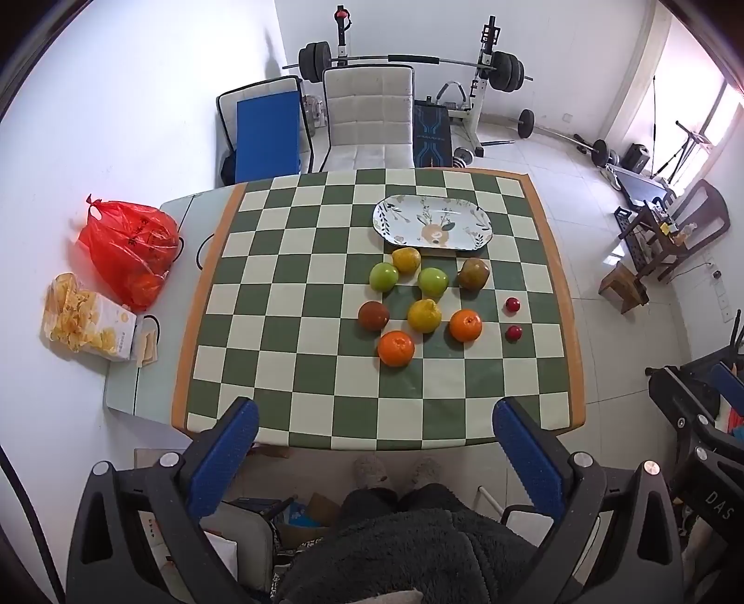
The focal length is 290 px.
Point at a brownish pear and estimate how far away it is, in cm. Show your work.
Location: (473, 273)
Opposite edges: (461, 268), (487, 281)
Size in pixels = √((487 − 461)² + (281 − 268)²) = 29 px
True size ≈ 5.7 cm
Depth = focal length × true size / size in pixels = 290 × 5.7 / 29 = 57.0 cm
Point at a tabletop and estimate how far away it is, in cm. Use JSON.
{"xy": [288, 325], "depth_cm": 55.3}
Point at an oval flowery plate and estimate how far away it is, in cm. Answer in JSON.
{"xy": [433, 226], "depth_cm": 62.7}
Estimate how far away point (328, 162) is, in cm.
116.9
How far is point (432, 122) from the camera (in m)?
1.654
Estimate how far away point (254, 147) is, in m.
1.008
